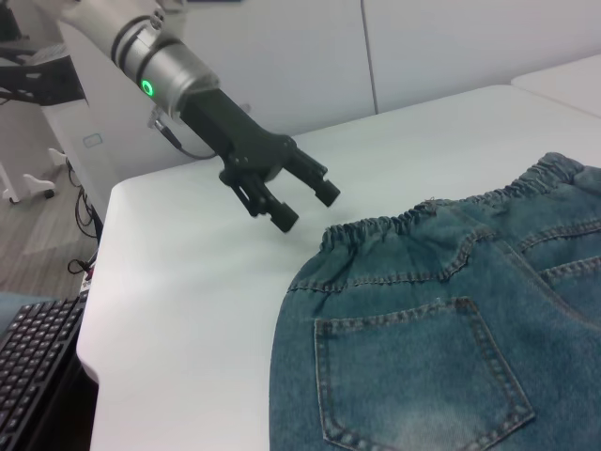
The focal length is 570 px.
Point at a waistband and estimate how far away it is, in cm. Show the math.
Location: (554, 169)
Edge pixels: (322, 249), (579, 162)
Size in the image = sqrt((579 - 322)^2 + (249 - 162)^2) = 271 px
Real size: about 26.9 cm
Depth = focal length * real size / size in the image = 570 * 26.9 / 271 = 56.6 cm
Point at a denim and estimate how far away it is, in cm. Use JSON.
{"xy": [439, 328], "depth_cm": 40.2}
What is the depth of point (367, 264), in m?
0.486
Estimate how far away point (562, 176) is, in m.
0.548
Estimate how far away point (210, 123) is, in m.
0.469
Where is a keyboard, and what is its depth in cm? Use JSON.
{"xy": [38, 342], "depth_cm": 52.9}
